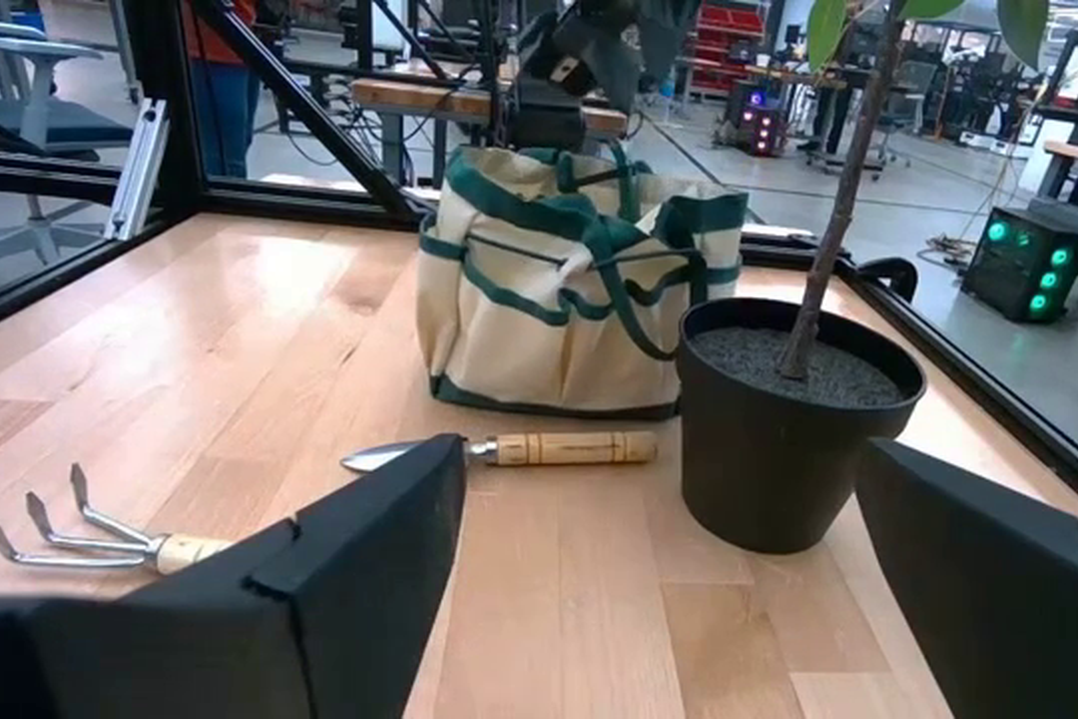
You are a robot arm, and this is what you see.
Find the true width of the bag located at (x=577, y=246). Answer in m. about 0.178 metres
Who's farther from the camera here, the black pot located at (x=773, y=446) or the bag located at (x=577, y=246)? the bag
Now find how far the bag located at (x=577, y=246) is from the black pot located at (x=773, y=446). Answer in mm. about 139 millimetres
